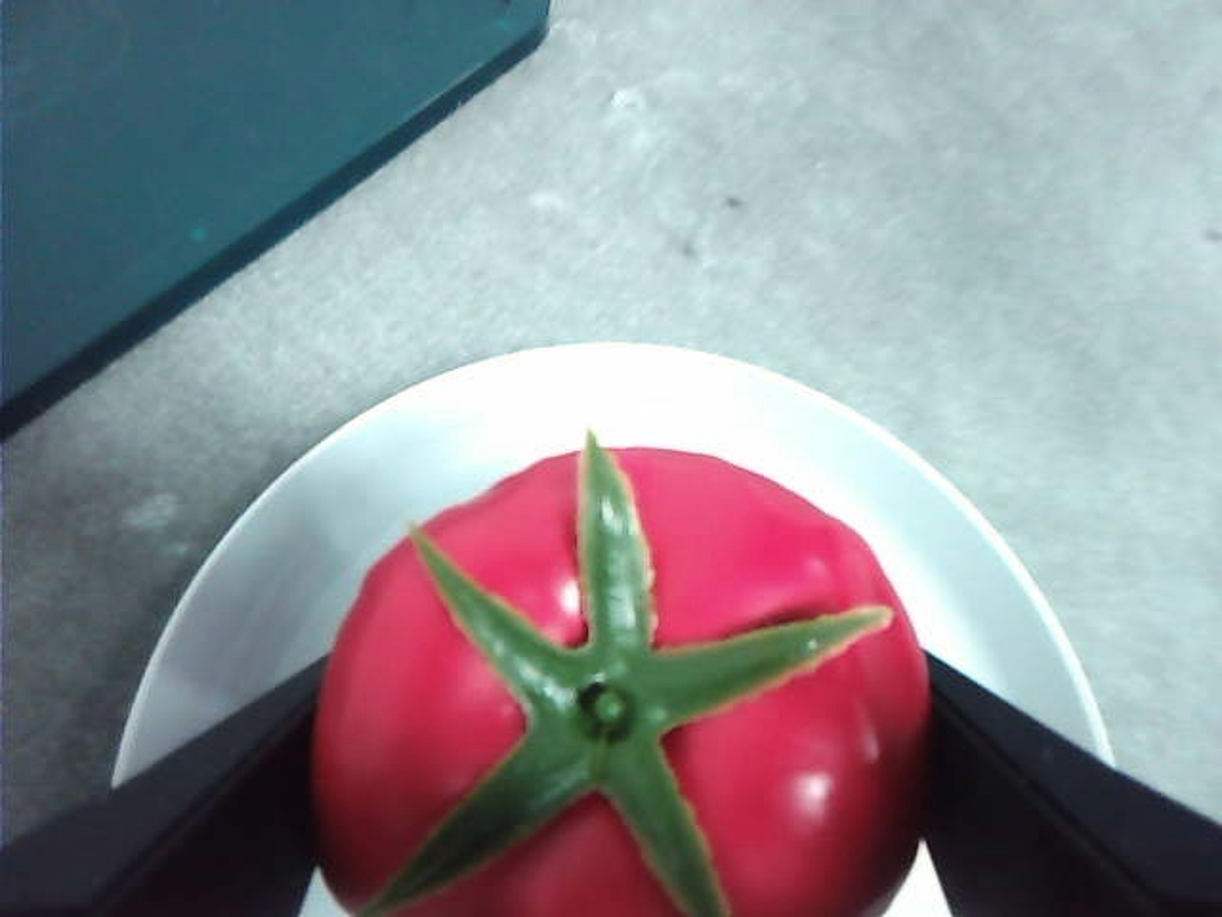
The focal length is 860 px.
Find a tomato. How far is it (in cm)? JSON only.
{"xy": [799, 772], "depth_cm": 9.6}
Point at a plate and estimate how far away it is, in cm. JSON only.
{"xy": [264, 602], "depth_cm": 16.8}
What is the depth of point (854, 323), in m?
0.242
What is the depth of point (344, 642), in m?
0.110
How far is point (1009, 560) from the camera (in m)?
0.196
